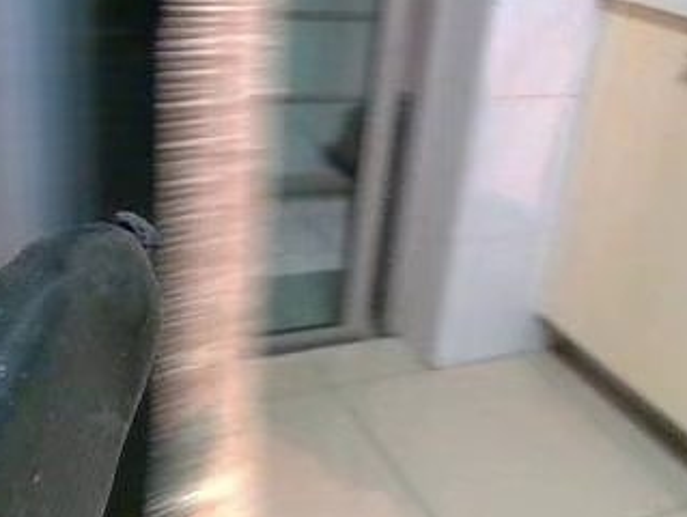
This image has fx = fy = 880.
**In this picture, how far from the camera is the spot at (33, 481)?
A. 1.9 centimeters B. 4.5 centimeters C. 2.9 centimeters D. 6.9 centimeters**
D. 6.9 centimeters

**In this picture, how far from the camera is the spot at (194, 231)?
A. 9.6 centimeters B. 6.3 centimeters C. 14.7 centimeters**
C. 14.7 centimeters

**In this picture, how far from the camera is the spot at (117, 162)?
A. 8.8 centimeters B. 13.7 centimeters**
B. 13.7 centimeters

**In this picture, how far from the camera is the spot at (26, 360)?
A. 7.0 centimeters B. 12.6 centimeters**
A. 7.0 centimeters

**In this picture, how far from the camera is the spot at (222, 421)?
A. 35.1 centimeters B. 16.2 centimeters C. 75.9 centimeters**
B. 16.2 centimeters

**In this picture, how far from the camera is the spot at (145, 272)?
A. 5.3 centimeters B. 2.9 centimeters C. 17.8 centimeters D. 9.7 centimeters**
D. 9.7 centimeters

